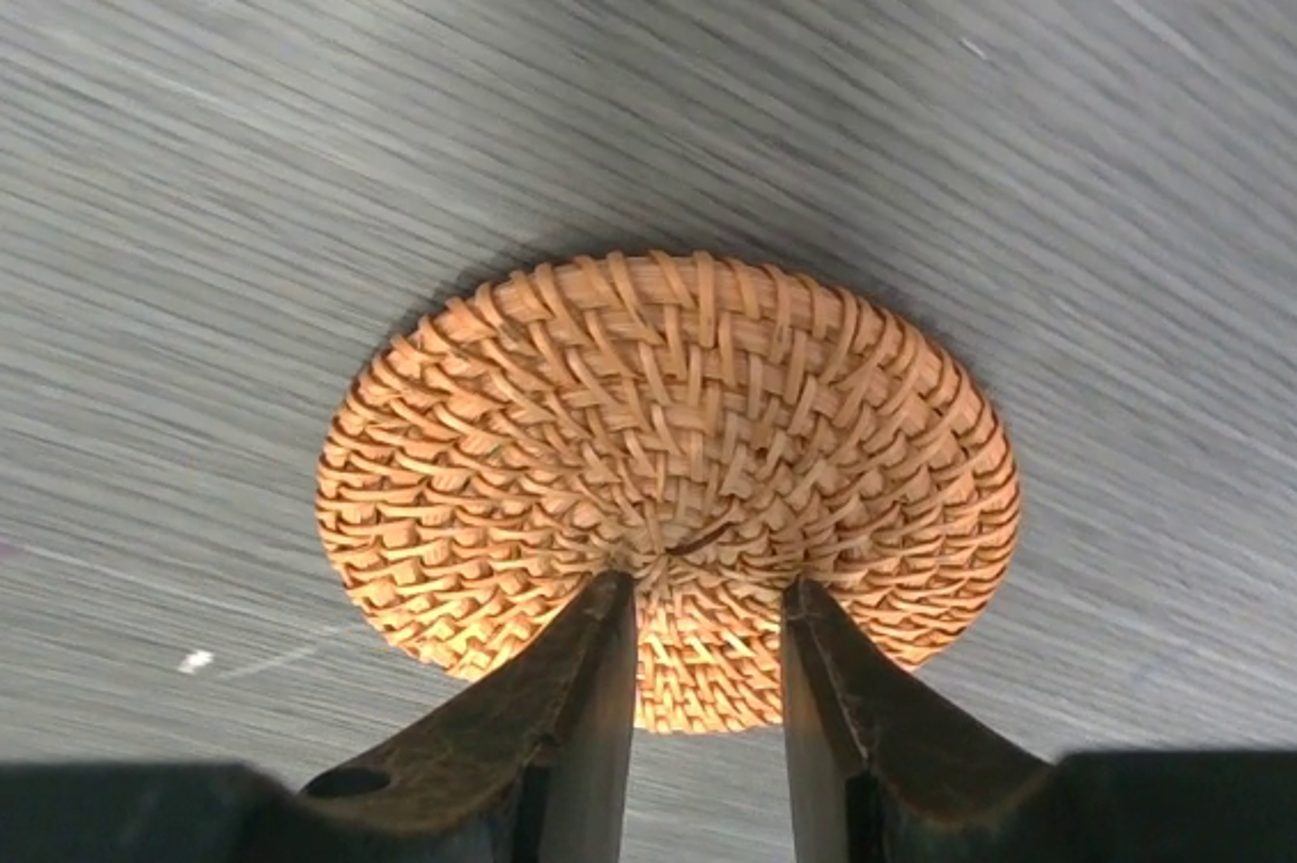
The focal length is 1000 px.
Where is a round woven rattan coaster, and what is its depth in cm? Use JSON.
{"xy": [678, 418], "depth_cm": 12.8}
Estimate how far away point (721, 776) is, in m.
0.205
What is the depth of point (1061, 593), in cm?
16.6
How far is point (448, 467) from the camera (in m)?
0.134
